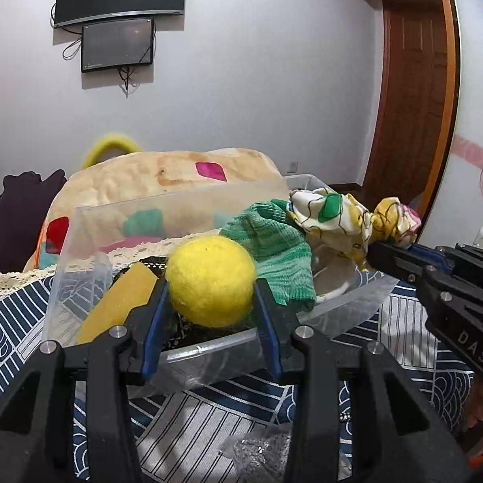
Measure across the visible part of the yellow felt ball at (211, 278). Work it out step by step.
Real span ≈ 4.4 cm
Edge pixels: (202, 238), (223, 326)
Span in the image = √((223 − 202)² + (326 − 238)²) = 90 px
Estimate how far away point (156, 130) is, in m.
1.33
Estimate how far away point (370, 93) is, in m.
1.59
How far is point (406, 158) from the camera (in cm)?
145.5
